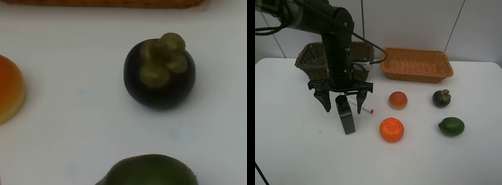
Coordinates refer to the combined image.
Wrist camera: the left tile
- Range to the point at (238, 144)? Roughly is fine.
- ~44 cm.
- How far is the point at (227, 86) from where the picture was taken? Roughly is fine.
- ~48 cm.
- the point at (48, 180) or the point at (151, 32) nearer to camera
- The point at (48, 180).
